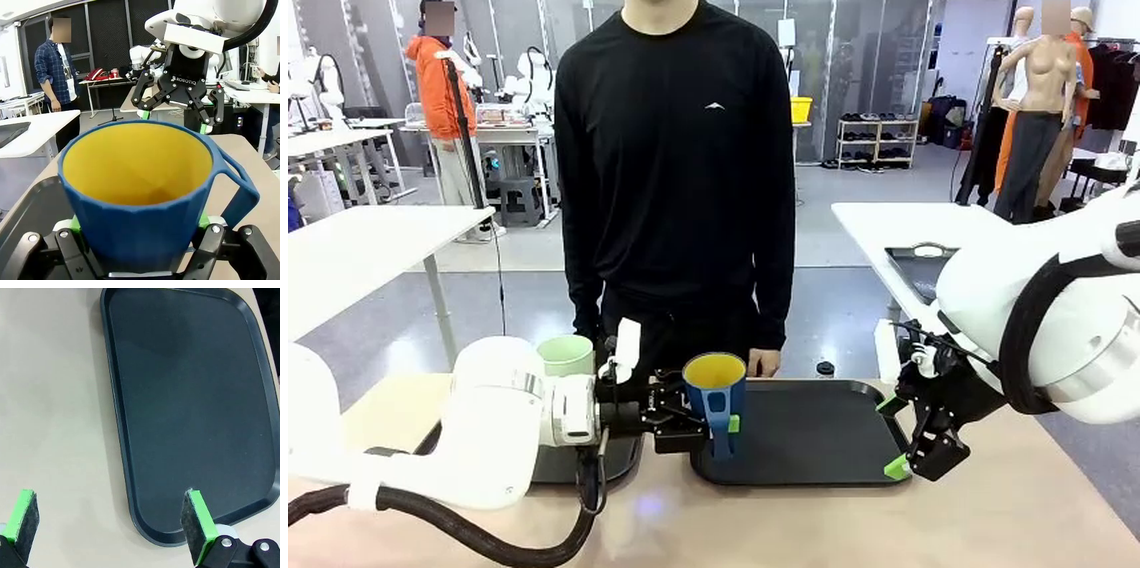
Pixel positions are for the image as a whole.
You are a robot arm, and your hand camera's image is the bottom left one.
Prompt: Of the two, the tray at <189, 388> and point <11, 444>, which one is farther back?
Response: the tray at <189, 388>

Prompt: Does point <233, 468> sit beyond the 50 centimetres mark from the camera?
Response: no

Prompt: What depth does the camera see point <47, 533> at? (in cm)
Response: 24.3 centimetres

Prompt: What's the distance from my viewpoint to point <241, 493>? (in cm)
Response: 34.0 centimetres

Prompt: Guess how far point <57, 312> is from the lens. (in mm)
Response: 271 millimetres

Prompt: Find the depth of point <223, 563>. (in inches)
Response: 3.3 inches

